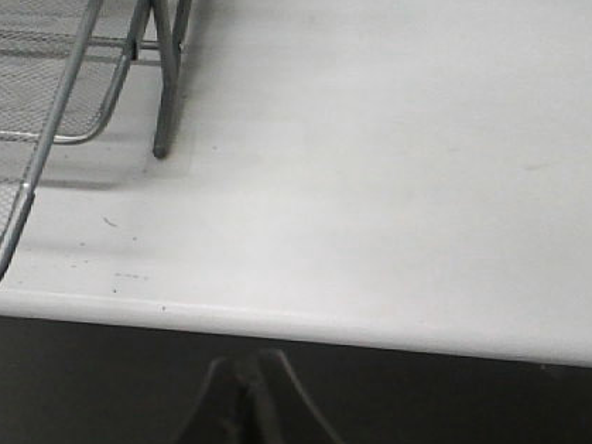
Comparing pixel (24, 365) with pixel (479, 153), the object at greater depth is pixel (24, 365).
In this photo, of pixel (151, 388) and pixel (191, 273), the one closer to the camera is pixel (191, 273).
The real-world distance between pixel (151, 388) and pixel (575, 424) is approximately 635 mm.
